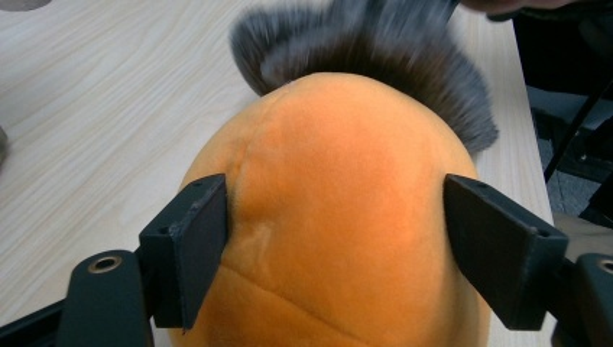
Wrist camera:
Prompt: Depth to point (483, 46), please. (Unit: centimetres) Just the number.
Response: 34.1

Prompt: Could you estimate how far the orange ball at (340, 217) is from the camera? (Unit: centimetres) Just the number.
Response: 7.7

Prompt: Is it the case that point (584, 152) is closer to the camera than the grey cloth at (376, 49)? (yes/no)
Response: No.

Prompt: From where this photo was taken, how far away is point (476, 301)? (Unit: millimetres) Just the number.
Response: 83

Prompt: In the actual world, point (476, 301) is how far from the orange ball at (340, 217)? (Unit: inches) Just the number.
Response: 1.7

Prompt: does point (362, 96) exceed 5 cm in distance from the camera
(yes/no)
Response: Yes.

